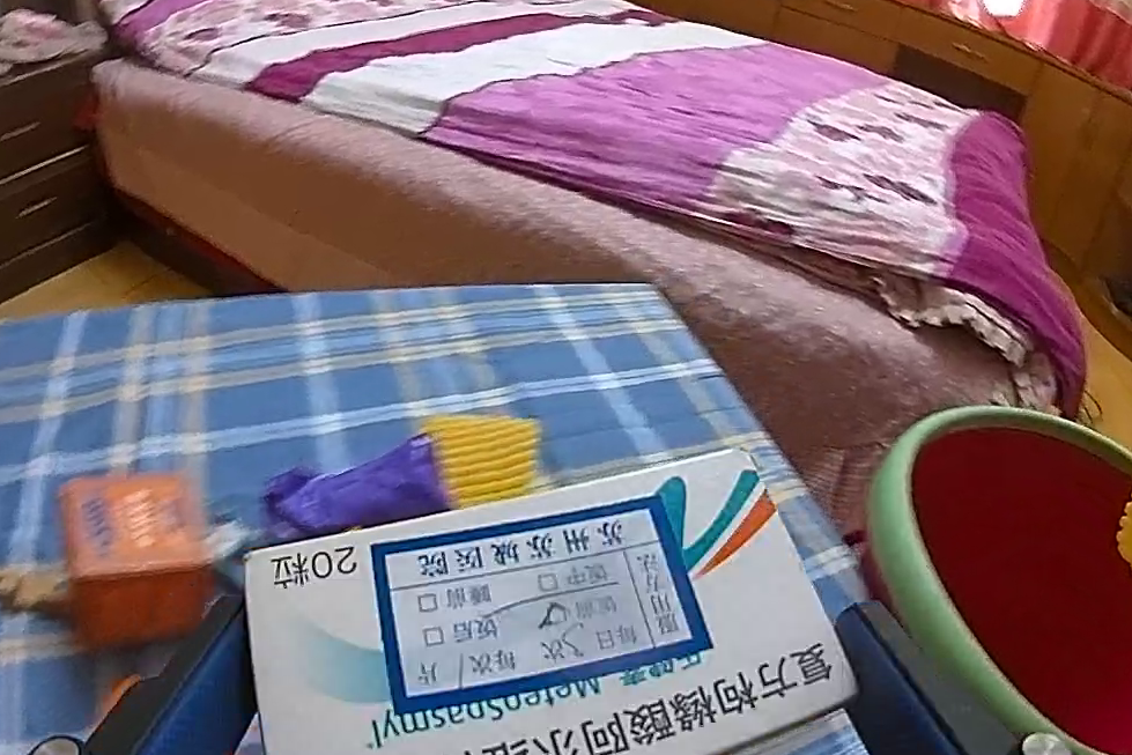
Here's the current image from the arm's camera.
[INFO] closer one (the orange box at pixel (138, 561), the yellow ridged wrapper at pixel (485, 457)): The orange box.
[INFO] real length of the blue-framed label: 0.047 metres.
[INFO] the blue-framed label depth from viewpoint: 0.102 metres.
